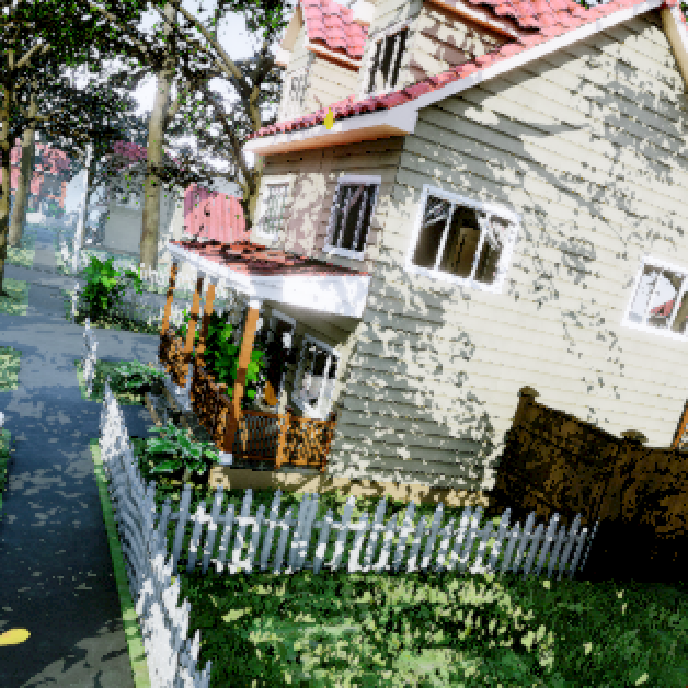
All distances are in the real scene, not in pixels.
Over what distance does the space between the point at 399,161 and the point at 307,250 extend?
12.3ft

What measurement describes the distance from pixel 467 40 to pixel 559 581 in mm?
8848

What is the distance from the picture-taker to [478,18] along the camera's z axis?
39.2 feet

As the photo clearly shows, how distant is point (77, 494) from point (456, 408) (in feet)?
21.7

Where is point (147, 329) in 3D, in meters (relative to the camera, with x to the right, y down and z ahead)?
(-7.08, -0.35, 26.31)

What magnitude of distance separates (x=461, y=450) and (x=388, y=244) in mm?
4111

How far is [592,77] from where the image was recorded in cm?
1258

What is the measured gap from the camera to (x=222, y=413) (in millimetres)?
12175

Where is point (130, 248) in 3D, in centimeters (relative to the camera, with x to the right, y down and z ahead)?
(-1903, -807, 6613)

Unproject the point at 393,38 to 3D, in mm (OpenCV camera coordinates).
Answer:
(949, -5462, 13767)

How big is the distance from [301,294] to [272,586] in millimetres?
4800

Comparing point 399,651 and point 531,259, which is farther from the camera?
point 531,259

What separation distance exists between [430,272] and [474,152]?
204 cm

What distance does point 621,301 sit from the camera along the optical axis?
13792 mm

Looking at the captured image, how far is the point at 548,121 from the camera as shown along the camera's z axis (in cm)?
1243

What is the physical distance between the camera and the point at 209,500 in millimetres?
10709

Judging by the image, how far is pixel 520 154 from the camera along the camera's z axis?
485 inches

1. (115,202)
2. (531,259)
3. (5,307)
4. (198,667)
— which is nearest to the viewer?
(198,667)

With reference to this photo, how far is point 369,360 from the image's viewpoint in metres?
12.0

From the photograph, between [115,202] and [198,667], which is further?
[115,202]

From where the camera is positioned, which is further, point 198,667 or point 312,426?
point 312,426

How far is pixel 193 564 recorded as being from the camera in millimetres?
8317

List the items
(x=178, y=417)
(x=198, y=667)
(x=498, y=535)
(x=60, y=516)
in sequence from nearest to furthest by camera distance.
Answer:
(x=198, y=667), (x=60, y=516), (x=498, y=535), (x=178, y=417)
